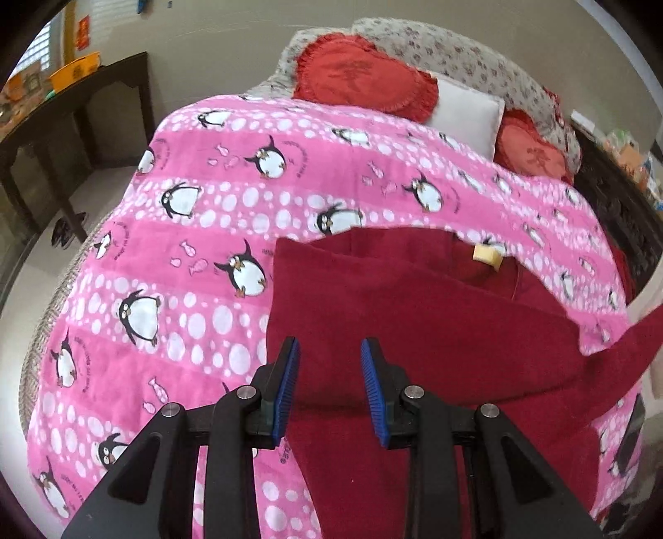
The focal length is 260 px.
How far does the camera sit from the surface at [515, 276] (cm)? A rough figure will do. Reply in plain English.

The depth of the surface at [515, 276] is 25 cm.

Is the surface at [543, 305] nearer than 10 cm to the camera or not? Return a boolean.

False

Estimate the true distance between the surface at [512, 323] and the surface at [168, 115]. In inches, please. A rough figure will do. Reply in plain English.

The distance of the surface at [512, 323] from the surface at [168, 115] is about 71 in.

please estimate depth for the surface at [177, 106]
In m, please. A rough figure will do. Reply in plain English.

The depth of the surface at [177, 106] is 1.03 m.

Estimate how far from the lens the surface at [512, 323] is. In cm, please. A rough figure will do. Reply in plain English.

The estimated depth of the surface at [512, 323] from the camera is 23 cm.

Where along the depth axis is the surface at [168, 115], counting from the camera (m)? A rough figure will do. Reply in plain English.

The range from the camera to the surface at [168, 115] is 1.07 m.

